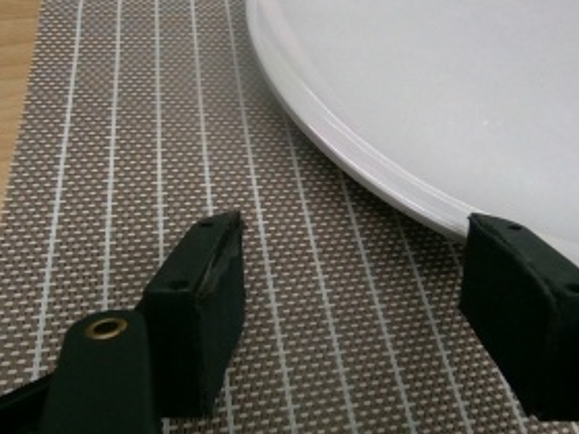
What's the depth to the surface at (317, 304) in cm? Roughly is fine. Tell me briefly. The surface at (317, 304) appears at a camera distance of 11 cm.
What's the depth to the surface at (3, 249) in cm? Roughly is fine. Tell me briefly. The surface at (3, 249) appears at a camera distance of 11 cm.
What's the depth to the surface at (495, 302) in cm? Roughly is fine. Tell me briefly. The surface at (495, 302) appears at a camera distance of 8 cm.
